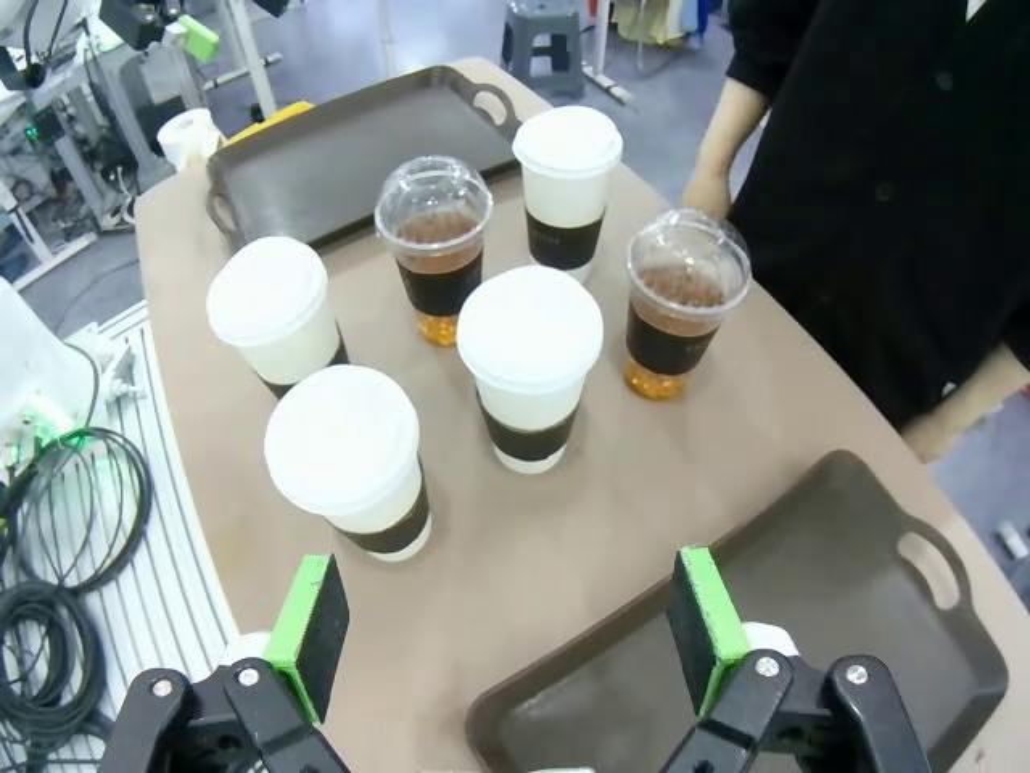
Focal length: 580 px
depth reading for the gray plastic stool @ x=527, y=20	1.997 m
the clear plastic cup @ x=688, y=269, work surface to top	0.173 m
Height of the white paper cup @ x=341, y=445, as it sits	0.168 m
